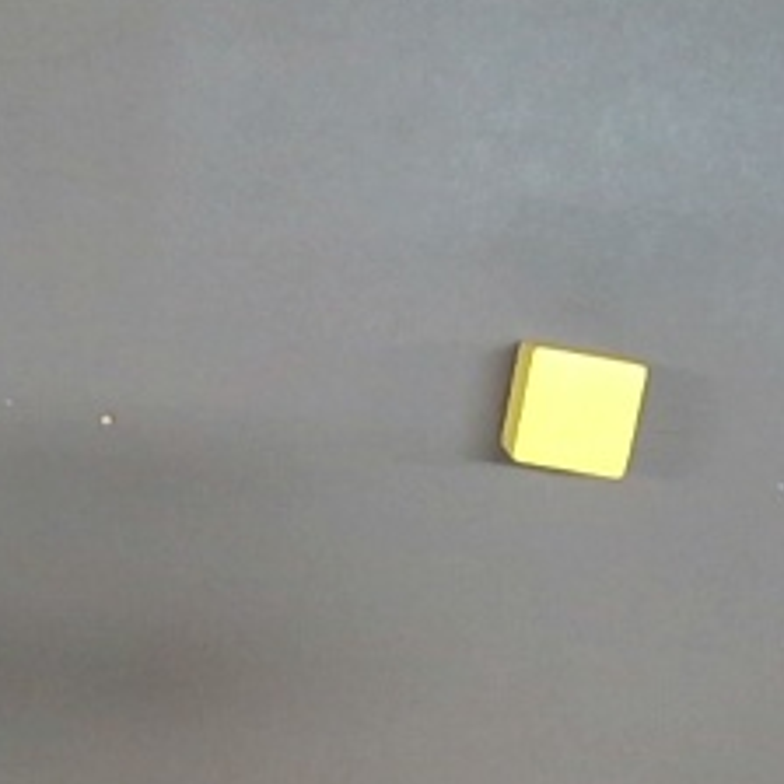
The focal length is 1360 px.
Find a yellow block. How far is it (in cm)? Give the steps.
Location: (572, 411)
Opposite edges: (512, 399), (635, 423)
Size in pixels = √((635 - 512)² + (423 - 399)²) = 125 px
True size ≈ 5.4 cm
Depth = focal length · true size / size in pixels = 1360 · 5.4 / 125 = 58.8 cm
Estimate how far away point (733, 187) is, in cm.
60.1
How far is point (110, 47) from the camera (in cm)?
59.1
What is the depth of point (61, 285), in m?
0.613
